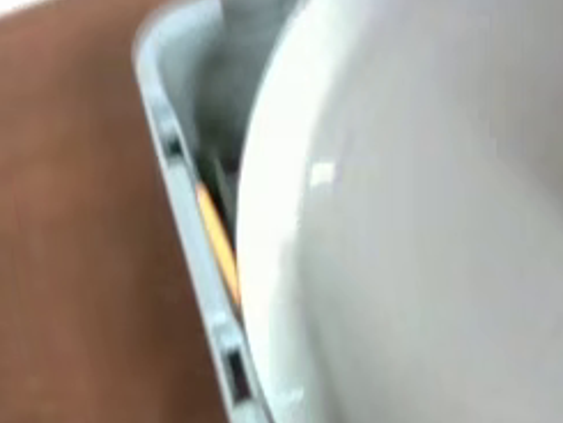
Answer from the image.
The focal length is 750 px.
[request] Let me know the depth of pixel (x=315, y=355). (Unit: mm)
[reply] About 274 millimeters.
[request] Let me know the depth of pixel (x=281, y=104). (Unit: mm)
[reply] About 280 millimeters.
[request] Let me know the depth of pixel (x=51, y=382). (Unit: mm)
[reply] About 364 millimeters.
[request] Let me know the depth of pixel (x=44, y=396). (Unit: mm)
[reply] About 362 millimeters.
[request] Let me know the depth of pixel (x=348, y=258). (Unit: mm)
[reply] About 275 millimeters.
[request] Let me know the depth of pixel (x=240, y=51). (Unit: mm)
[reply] About 343 millimeters.
